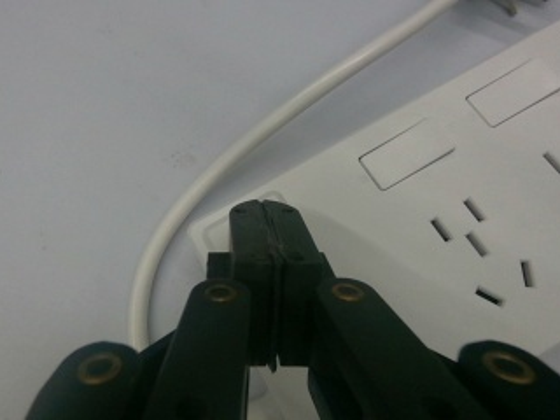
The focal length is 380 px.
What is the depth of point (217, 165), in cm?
14.4
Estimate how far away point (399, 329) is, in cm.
6.2
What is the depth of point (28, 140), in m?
0.169
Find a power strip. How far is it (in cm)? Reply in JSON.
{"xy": [447, 202], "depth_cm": 12.0}
